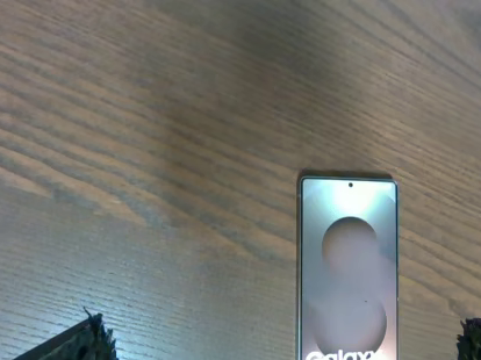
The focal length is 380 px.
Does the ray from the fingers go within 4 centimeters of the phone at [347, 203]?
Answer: no
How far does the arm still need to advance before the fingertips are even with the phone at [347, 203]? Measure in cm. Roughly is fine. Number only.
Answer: 18
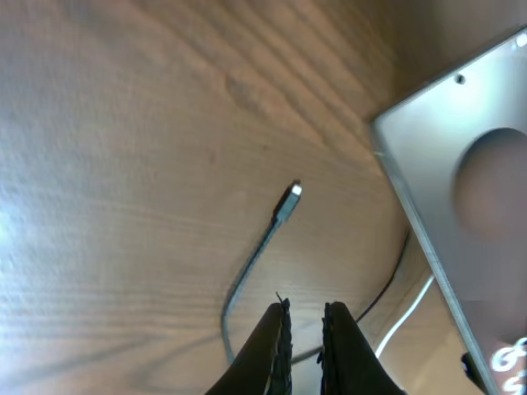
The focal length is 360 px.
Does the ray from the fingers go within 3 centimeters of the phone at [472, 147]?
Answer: no
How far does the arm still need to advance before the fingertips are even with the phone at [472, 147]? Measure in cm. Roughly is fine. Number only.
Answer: 6
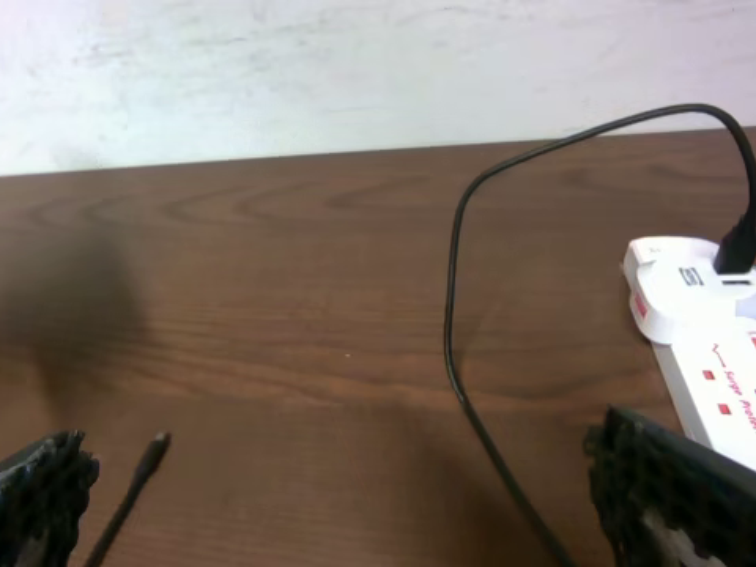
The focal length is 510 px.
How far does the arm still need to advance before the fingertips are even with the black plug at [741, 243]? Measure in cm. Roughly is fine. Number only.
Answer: 19
